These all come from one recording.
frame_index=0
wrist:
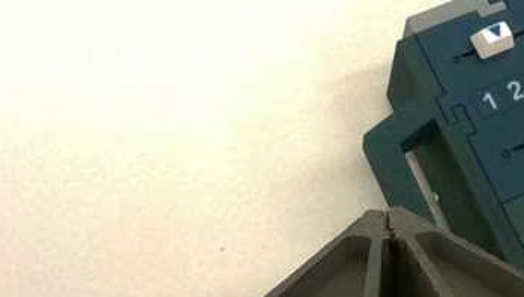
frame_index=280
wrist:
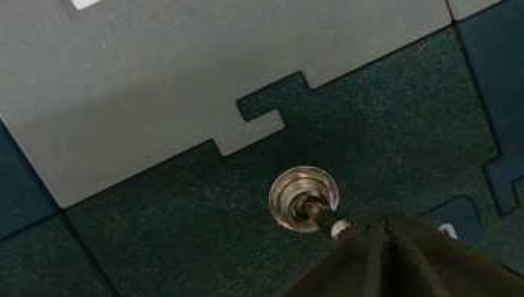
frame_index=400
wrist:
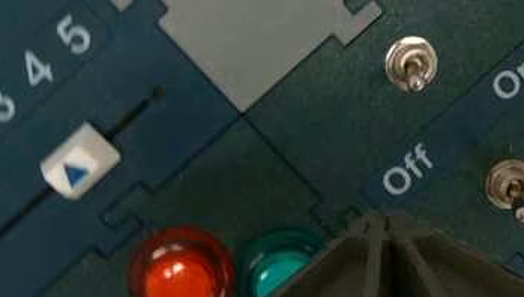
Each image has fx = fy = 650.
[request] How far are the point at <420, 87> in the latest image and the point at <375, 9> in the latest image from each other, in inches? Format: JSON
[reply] {"value_in": 1}
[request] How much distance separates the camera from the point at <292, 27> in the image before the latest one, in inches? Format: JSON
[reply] {"value_in": 6}
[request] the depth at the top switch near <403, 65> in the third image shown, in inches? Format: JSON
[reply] {"value_in": 8}
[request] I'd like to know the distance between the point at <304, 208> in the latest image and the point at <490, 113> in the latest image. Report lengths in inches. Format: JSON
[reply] {"value_in": 3}
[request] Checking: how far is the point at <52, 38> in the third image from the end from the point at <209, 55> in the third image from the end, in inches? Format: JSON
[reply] {"value_in": 4}
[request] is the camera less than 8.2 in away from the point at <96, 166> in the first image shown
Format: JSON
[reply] {"value": false}
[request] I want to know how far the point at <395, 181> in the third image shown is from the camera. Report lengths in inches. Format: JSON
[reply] {"value_in": 8}
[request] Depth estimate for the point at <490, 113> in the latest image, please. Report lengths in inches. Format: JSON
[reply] {"value_in": 8}
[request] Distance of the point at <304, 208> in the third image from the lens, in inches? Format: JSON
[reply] {"value_in": 8}
